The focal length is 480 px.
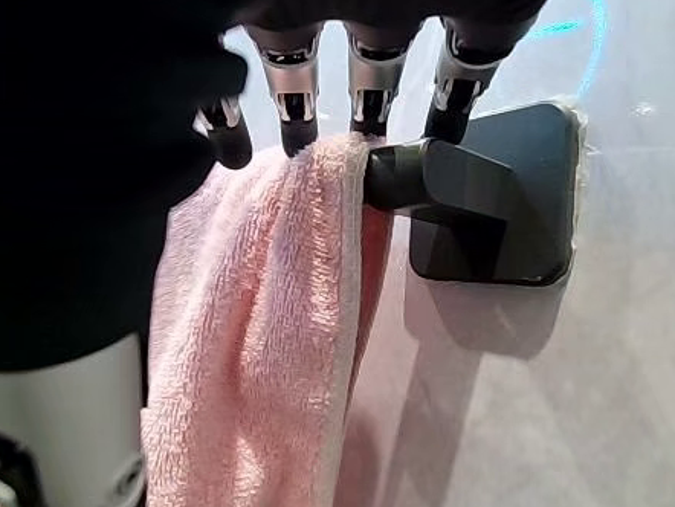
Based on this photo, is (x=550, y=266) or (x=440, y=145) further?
(x=550, y=266)

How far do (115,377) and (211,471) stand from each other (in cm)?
11.4

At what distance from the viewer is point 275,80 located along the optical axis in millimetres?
133

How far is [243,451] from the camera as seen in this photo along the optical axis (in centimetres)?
17.1

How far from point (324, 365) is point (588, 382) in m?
0.10

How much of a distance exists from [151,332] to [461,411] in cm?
13.3

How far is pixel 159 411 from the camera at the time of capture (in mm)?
160

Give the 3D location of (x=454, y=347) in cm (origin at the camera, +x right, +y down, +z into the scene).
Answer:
(5.2, 4.2, 21.5)

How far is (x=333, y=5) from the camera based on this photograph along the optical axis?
8.5 cm

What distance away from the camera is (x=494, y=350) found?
0.661 feet

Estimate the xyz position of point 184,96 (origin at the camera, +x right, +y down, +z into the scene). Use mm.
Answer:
(-19, -19, 61)

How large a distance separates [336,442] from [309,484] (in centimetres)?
1.8

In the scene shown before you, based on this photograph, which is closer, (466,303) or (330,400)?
(330,400)

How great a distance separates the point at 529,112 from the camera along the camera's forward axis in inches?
7.94

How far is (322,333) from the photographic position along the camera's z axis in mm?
161

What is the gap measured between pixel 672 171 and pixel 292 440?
160 millimetres

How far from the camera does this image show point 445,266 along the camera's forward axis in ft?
0.73

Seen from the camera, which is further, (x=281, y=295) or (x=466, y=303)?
(x=466, y=303)

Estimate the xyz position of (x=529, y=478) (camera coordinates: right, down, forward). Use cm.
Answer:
(7.3, 8.6, 18.3)

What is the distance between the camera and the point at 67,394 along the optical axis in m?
0.06

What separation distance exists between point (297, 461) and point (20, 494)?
0.11 meters
